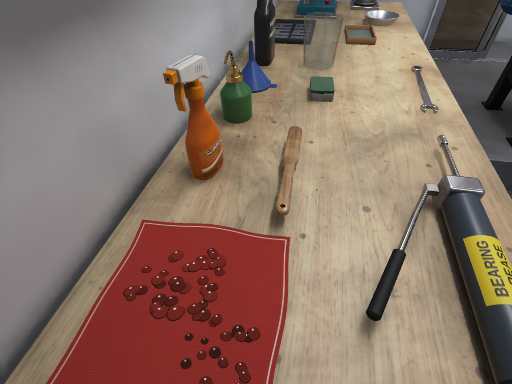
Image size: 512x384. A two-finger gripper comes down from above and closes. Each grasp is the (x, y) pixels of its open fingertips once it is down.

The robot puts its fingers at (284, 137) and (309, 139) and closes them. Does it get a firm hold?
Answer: No

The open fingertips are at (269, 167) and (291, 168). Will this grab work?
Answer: No

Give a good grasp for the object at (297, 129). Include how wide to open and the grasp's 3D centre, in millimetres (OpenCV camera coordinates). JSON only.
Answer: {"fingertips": [[277, 172], [301, 174]], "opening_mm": 49, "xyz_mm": [67, -37, 575]}

